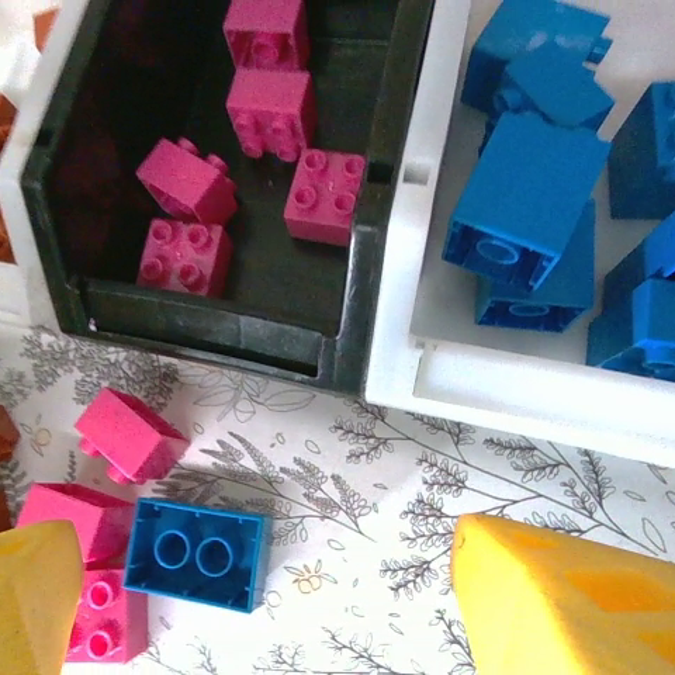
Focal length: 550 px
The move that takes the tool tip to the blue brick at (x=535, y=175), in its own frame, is 3.1 inches right, 1.9 inches up and 3.6 inches forward.
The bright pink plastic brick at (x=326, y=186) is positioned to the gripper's right.
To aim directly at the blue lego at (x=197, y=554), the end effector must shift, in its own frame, down.
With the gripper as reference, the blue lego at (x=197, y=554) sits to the left.
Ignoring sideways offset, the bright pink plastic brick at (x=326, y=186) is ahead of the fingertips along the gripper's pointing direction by 6.0 inches.
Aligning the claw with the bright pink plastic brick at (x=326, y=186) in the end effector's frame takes 1.0 inches right and 1.3 inches up.
